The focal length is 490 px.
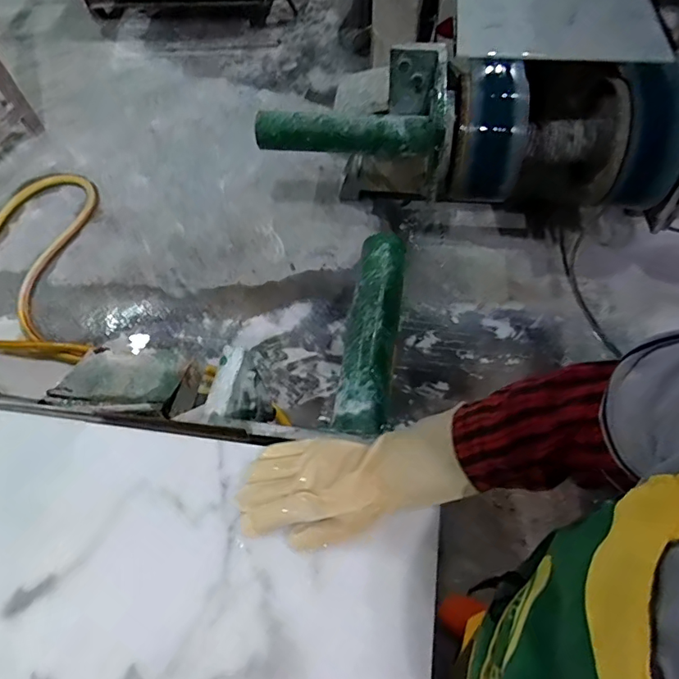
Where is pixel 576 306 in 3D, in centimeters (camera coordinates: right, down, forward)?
(77.2, -10.8, 158.2)

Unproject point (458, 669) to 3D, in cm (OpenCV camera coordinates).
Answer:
(26.3, 72.6, 109.6)

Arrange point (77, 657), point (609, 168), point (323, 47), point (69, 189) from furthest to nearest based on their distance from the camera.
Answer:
1. point (323, 47)
2. point (69, 189)
3. point (609, 168)
4. point (77, 657)

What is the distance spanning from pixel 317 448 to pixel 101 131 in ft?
6.932

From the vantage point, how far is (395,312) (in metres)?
0.847

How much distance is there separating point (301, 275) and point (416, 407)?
1.963ft

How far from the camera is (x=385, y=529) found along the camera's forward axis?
53.8 centimetres

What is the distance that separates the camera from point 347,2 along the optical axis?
2383 mm

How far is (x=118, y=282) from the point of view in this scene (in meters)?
1.758

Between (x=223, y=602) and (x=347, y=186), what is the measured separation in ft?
5.135

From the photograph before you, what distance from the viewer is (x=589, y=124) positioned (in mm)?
1008

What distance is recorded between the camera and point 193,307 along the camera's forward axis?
65.92 inches

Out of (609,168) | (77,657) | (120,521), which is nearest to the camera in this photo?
(77,657)

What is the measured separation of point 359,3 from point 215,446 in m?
2.485

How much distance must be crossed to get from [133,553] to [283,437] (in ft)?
0.706

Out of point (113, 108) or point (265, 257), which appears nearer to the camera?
point (265, 257)

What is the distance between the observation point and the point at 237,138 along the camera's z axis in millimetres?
2086

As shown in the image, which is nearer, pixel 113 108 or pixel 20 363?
pixel 20 363

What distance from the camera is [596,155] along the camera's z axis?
1073 millimetres

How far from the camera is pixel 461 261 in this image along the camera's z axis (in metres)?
1.711

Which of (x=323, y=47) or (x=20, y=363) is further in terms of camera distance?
(x=323, y=47)

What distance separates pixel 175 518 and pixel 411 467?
0.288 m

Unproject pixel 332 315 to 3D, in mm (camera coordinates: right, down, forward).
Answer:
(-23, -80, 1629)
